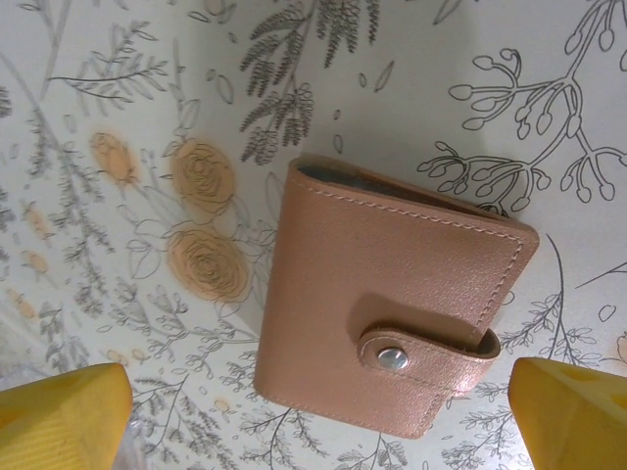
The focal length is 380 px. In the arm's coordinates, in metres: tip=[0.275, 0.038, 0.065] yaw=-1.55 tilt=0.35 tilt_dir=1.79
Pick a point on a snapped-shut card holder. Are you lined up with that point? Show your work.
Snapped-shut card holder: pixel (393, 276)
Going straight down, the gripper lands at: (354, 298)
Error right in the image ≈ 0.011 m
Error up in the image ≈ 0.010 m
Image right, in the arm's axes = (cos(yaw), sin(yaw)) = (cos(-1.55), sin(-1.55)) = (0.021, -1.000)
Image up, in the arm's axes = (-sin(yaw), cos(yaw)) = (1.000, 0.021)
Move = error right × image right + error up × image up = 0.011 × (0.021, -1.000) + 0.010 × (1.000, 0.021) = (0.010, -0.011) m
Goal = tip + move = (0.275, 0.038) + (0.010, -0.011) = (0.285, 0.027) m
Length of the move = √(0.010² + (-0.011)²) = 0.015 m
Lined up (within 0.02 m)? 0.015 < 0.02, so yes
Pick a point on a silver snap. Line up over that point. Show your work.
Silver snap: pixel (393, 357)
Going straight down, the gripper lands at: (354, 298)
Error right in the image ≈ 0.014 m
Error up in the image ≈ -0.019 m
Image right, in the arm's axes = (cos(yaw), sin(yaw)) = (cos(-1.55), sin(-1.55)) = (0.021, -1.000)
Image up, in the arm's axes = (-sin(yaw), cos(yaw)) = (1.000, 0.021)
Move = error right × image right + error up × image up = 0.014 × (0.021, -1.000) + (-0.019) × (1.000, 0.021) = (-0.019, -0.014) m
Goal = tip + move = (0.275, 0.038) + (-0.019, -0.014) = (0.256, 0.024) m
Length of the move = √((-0.019)² + (-0.014)²) = 0.024 m
Lined up already (within 0.02 m)? 0.024 ≥ 0.02, so no
